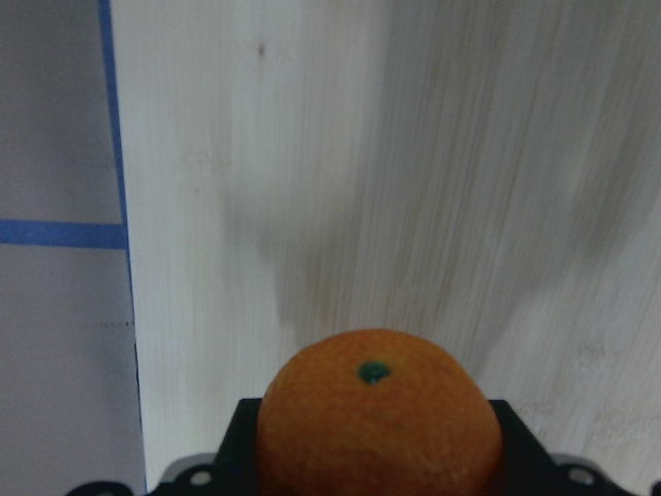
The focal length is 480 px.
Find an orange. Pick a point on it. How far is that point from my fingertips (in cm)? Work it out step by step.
Where the fingertips would meet: at (370, 421), depth ≈ 16.0 cm
Orange: at (373, 412), depth ≈ 11.5 cm
Forward = object depth − fingertip depth = 11.5 − 16.0 = -4.5 cm
Right of the fingertips ≈ -0.3 cm
Down from the fingertips ≈ -1.8 cm
Distance = √(forward² + right² + down²) = √((-4.5)² + (-0.3)² + (-1.8)²) = 4.9 cm
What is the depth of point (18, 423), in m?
0.212
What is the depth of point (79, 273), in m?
0.184
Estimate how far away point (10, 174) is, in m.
0.168
